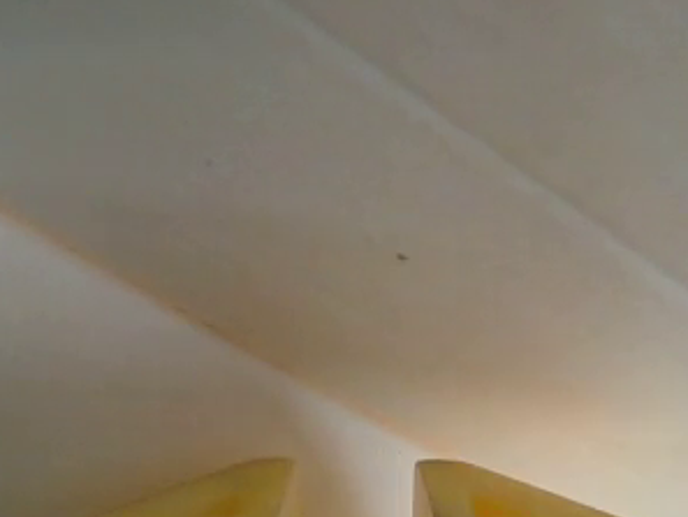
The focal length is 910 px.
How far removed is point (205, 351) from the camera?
0.305 feet

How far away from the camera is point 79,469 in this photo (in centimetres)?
8.7

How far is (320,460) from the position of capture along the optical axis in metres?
0.098

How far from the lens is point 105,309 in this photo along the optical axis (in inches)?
3.49

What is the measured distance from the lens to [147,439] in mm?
91

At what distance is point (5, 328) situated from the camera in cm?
8.4

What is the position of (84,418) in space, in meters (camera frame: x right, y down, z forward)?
(-0.025, 0.015, 0.087)

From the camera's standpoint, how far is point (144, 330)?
91 mm

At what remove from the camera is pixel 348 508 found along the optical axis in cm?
9.9

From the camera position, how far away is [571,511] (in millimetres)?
78

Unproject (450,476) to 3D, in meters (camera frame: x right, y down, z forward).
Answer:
(0.010, 0.020, 0.086)
